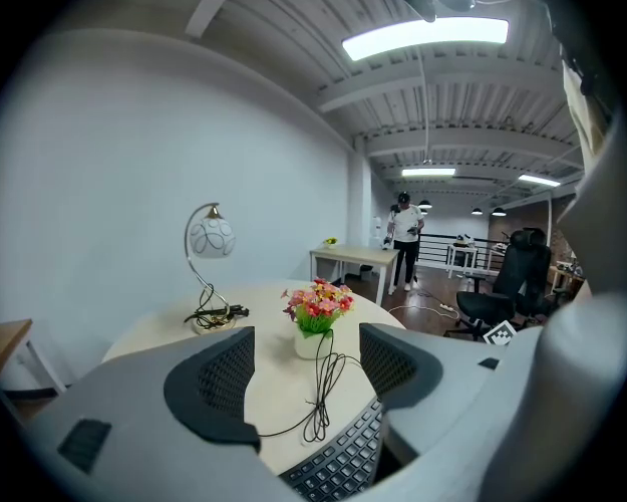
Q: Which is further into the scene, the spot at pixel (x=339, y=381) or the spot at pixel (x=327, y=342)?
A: The spot at pixel (x=327, y=342)
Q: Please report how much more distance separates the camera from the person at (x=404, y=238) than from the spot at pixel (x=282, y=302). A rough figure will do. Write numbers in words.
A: One hundred seventy-one centimetres
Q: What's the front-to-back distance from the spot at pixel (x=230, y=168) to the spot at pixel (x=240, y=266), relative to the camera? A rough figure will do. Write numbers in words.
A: Twenty-three centimetres
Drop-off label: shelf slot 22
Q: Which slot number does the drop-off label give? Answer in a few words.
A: Shelf slot 22
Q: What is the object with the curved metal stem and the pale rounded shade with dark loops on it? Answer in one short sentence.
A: It is a table lamp.
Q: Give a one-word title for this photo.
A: Workspace
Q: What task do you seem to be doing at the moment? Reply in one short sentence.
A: I seem to be reaching my open gripper toward a bundled black cable on the table.
